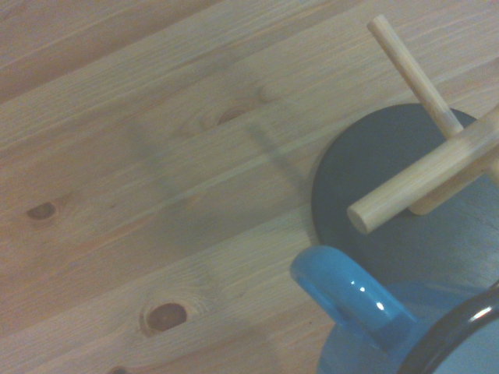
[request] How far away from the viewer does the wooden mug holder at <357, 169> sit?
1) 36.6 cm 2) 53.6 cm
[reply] 1) 36.6 cm
